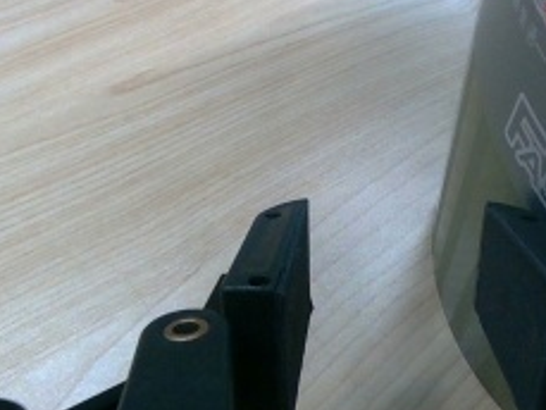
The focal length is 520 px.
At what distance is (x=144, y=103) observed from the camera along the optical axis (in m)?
0.221

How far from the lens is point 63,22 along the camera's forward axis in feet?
0.829

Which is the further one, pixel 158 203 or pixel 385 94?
pixel 385 94

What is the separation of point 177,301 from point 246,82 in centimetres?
10.2

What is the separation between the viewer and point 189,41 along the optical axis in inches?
9.55

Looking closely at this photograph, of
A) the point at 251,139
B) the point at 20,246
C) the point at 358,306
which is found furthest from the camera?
the point at 251,139

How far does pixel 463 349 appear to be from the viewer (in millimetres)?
153

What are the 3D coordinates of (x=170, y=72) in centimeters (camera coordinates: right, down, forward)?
(-4.2, -5.6, 23.1)

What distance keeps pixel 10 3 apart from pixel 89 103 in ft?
0.264

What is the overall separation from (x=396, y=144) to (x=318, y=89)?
43mm

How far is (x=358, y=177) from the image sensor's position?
19.5 centimetres

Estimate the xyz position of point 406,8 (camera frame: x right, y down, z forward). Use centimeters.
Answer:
(6.6, -9.7, 25.4)

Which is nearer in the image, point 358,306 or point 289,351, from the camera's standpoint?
point 289,351

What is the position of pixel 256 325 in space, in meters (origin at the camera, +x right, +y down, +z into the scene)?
(-0.002, 0.018, 0.077)

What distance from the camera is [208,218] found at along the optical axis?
18.8 cm

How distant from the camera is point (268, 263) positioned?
0.085m

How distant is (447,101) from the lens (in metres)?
0.216

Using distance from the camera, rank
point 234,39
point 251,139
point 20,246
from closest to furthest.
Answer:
point 20,246 → point 251,139 → point 234,39

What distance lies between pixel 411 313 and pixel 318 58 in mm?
126

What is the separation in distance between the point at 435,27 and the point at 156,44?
0.130 metres

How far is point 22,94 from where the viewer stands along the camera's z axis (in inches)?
8.95

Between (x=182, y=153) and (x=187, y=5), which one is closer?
(x=182, y=153)

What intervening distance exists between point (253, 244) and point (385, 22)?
19.1cm
